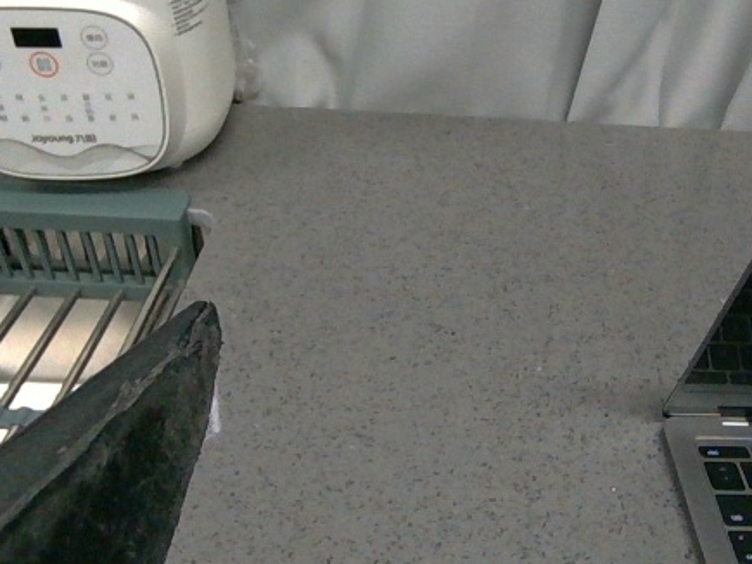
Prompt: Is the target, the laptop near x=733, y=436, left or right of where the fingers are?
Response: Right.

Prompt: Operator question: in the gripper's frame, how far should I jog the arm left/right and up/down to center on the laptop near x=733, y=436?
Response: 6.2 in right; 9.4 in down.

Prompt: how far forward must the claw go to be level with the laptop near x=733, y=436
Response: Approximately 7.3 in.

